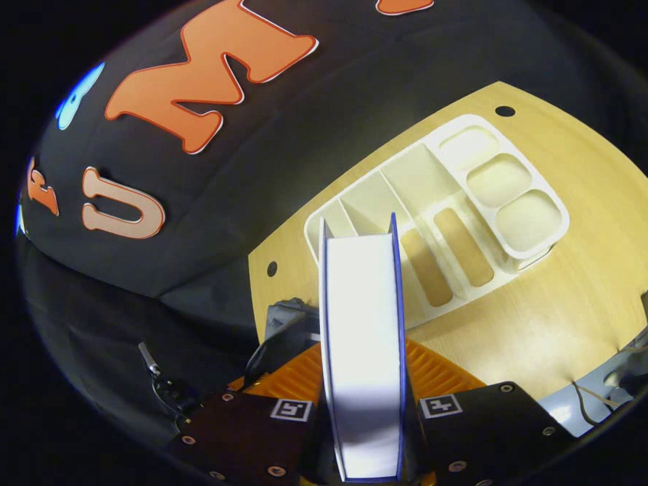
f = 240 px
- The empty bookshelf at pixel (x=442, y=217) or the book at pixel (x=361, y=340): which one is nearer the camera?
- The book
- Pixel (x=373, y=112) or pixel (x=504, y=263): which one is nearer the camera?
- Pixel (x=504, y=263)
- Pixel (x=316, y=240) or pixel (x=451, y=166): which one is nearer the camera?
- Pixel (x=451, y=166)
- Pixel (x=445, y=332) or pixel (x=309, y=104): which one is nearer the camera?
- Pixel (x=445, y=332)
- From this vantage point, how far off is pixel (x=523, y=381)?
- Around 19.4cm
